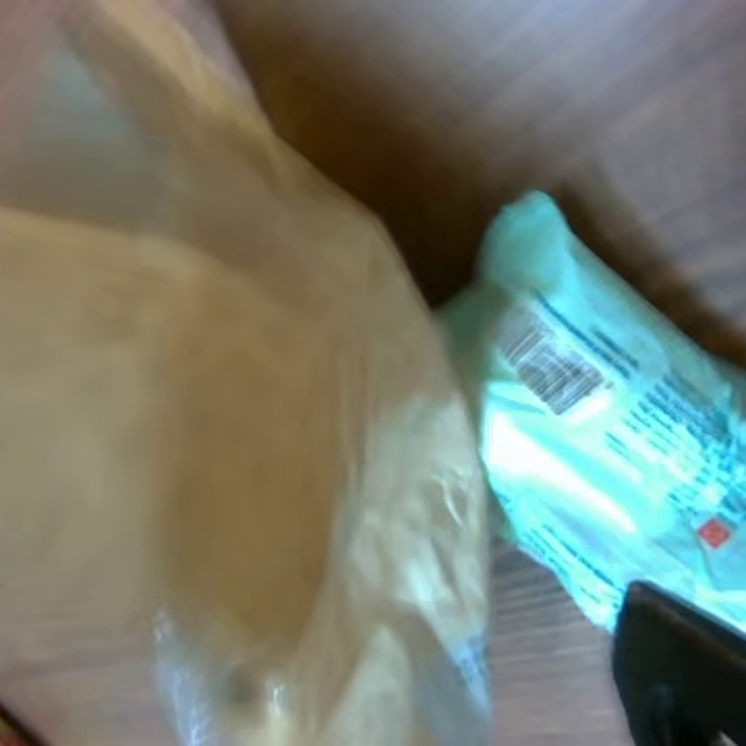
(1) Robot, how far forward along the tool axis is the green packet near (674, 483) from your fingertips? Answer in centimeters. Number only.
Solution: 5.7
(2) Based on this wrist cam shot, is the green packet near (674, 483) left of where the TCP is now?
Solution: No
